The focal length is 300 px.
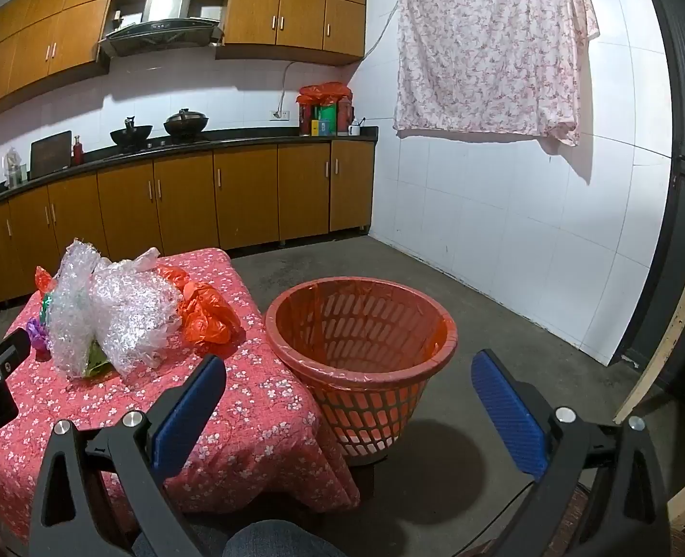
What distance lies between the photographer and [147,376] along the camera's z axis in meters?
0.284

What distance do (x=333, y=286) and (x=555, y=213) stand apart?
1099 millimetres

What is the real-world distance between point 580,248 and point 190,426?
1373 millimetres

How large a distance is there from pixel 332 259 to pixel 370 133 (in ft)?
3.264

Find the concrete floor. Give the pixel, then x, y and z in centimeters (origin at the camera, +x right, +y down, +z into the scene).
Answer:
[494, 322], at (71.0, 21.0, 125.3)

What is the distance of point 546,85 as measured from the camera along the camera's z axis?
0.820 m

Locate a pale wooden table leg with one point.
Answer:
(677, 332)

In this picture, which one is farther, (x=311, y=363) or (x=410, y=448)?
(x=410, y=448)

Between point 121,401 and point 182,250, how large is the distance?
5.297 feet

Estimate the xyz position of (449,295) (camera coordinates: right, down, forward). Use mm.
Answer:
(560, 93, 1484)

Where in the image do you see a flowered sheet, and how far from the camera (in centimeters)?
(489,48), 98.3 centimeters

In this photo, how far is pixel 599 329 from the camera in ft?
2.988

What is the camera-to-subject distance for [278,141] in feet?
5.503

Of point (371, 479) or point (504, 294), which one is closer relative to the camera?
point (371, 479)

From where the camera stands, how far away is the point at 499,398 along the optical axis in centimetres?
8.4

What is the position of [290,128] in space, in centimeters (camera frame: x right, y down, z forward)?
(-43.2, -121.7, 217.1)

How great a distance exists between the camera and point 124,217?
1364 millimetres

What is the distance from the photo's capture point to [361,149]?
6.483 feet

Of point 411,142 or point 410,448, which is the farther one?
point 411,142

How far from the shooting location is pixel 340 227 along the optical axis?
2166mm
